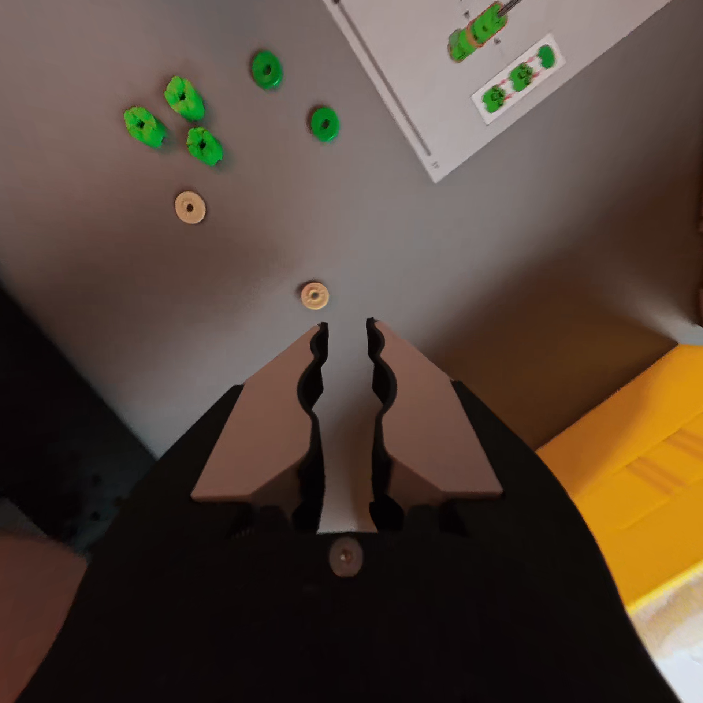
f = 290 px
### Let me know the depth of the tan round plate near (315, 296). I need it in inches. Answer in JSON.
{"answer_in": 7.5}

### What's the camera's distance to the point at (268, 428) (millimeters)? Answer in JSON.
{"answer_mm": 79}

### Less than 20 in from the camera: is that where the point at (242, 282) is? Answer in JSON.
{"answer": true}

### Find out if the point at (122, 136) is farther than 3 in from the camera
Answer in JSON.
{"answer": true}

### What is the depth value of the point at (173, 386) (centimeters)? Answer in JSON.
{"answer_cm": 20.7}

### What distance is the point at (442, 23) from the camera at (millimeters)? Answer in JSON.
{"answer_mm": 157}

